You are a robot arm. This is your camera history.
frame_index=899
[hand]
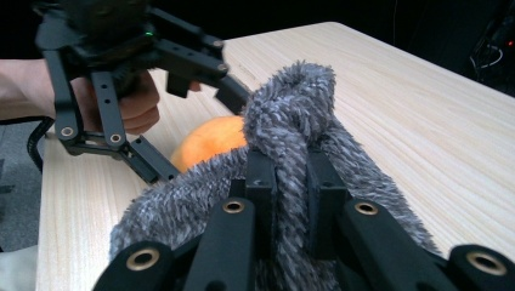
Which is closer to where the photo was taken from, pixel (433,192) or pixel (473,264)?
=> pixel (473,264)
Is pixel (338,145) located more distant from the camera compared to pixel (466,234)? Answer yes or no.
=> no
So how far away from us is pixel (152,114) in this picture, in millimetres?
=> around 229 millimetres
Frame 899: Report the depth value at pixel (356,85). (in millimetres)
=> around 414 millimetres
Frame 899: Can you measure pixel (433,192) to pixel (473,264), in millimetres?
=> around 241 millimetres
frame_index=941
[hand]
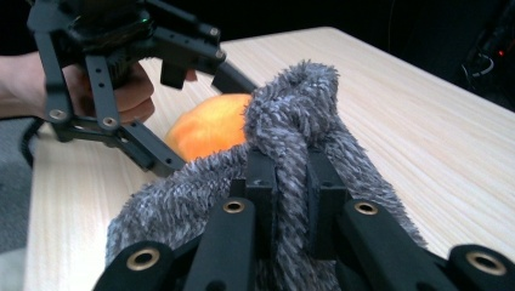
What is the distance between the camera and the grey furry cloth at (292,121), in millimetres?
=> around 93 millimetres
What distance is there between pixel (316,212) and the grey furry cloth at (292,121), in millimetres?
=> around 34 millimetres
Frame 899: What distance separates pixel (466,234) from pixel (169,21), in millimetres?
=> around 294 millimetres
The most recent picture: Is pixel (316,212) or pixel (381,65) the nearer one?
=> pixel (316,212)
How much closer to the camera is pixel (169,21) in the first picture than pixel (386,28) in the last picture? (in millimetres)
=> 1207 millimetres
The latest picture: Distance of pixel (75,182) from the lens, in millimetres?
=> around 259 millimetres
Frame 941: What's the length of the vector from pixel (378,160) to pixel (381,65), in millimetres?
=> around 277 millimetres
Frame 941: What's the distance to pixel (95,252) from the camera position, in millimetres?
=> around 207 millimetres
